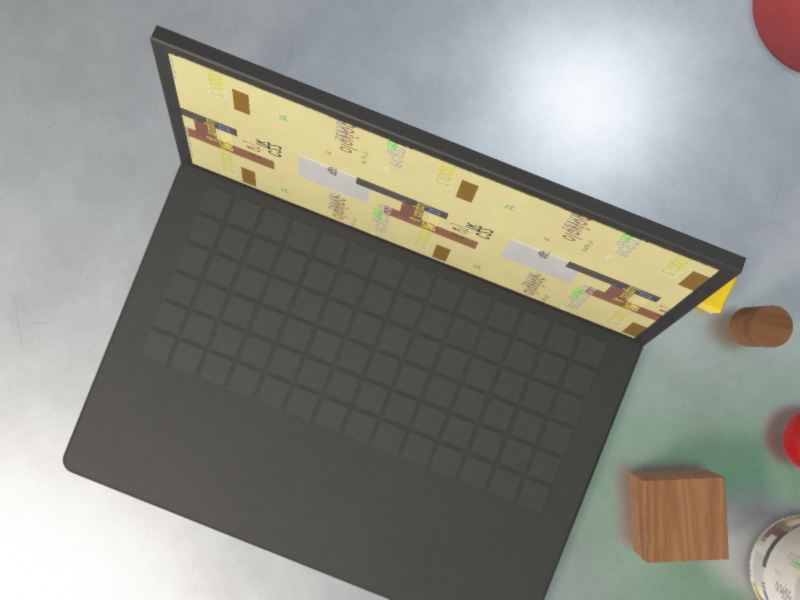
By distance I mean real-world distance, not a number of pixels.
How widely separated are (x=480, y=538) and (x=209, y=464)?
0.564 feet

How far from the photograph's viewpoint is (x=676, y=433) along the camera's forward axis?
0.849 meters

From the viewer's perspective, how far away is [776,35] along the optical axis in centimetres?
85.1

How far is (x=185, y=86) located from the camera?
70.5cm

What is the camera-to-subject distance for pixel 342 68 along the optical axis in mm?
855

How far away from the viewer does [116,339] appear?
0.839m

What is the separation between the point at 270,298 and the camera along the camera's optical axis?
2.750 feet

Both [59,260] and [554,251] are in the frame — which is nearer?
[554,251]

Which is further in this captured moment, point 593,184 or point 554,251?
point 593,184

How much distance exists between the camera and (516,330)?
83.9 cm

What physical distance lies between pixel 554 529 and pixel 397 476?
0.332ft

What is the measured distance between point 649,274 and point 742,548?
0.232 metres

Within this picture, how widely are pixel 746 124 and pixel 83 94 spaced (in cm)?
41.5

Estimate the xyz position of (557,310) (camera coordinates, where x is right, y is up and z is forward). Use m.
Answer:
(0.097, -0.006, 0.838)

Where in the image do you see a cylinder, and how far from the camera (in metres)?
(761, 326), 0.797 metres

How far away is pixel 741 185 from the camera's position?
2.798 ft

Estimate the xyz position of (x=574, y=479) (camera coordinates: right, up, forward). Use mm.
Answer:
(107, -110, 836)
